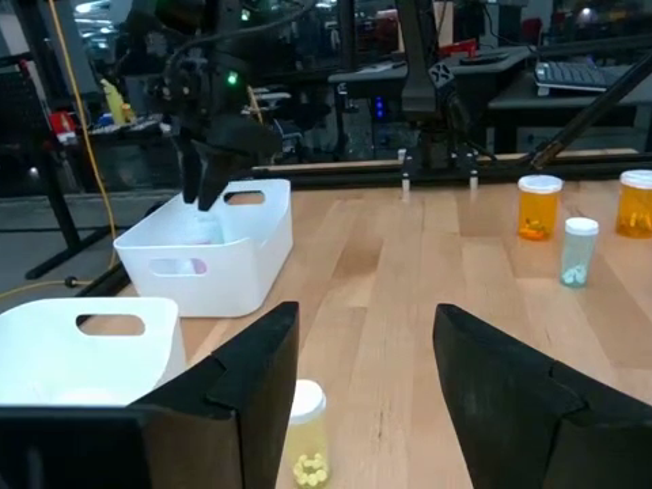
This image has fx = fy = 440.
Input: When you look at this picture and think about how far things are from the camera, which would you say is nearer, the spot at <38, 237> or the spot at <467, 357>?
Output: The spot at <467, 357> sits closer.
Input: ok so the spot at <325, 106> and the spot at <3, 128>, which one is further away from the camera in this shot
Output: The spot at <325, 106> is farther.
Input: What is the depth value of the spot at <242, 455> in m?
Output: I'd estimate 0.06 m.
Input: I need the actual distance from the spot at <242, 455> to the spot at <325, 106>, not the on-screen one. Measure in m.
Output: I get 2.90 m.
